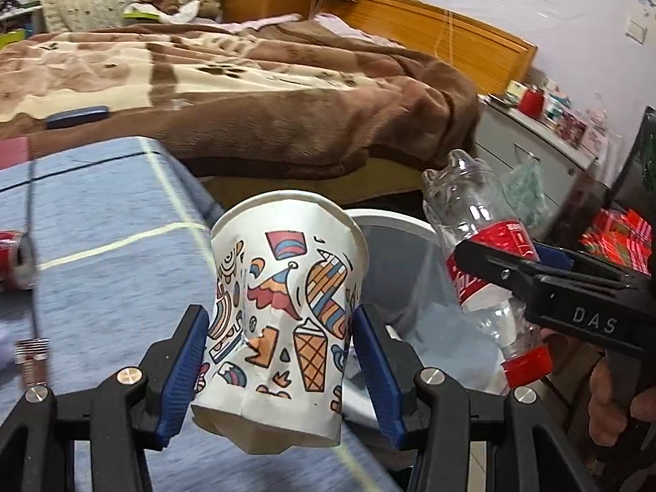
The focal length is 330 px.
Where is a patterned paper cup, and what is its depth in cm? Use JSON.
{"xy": [284, 313], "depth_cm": 8.8}
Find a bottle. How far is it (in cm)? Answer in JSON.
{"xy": [507, 239], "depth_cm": 15.1}
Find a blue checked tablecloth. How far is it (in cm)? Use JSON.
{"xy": [111, 243], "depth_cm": 26.7}
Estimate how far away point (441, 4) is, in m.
1.220
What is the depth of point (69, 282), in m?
0.229
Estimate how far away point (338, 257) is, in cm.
10.5
